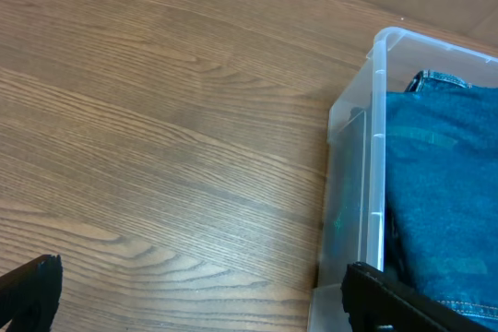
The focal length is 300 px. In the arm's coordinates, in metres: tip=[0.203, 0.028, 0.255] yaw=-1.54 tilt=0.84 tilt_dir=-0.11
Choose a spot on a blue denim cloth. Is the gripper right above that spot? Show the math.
Blue denim cloth: pixel (442, 115)
Going straight down, the gripper lands at: (166, 280)
Offset right in the picture ≈ 0.288 m
Offset up in the picture ≈ 0.170 m
Picture right, in the arm's axes = (cos(yaw), sin(yaw)) = (cos(-1.54), sin(-1.54)) = (0.031, -1.000)
Picture up, in the arm's axes = (-sin(yaw), cos(yaw)) = (1.000, 0.031)
Move = offset right × picture right + offset up × picture up = 0.288 × (0.031, -1.000) + 0.170 × (1.000, 0.031) = (0.179, -0.283) m
New position = tip + move = (0.203, 0.028) + (0.179, -0.283) = (0.382, -0.255) m
Length of the move = √(0.179² + (-0.283)²) = 0.335 m
Lined up (within 0.02 m)? 0.335 ≥ 0.02, so no
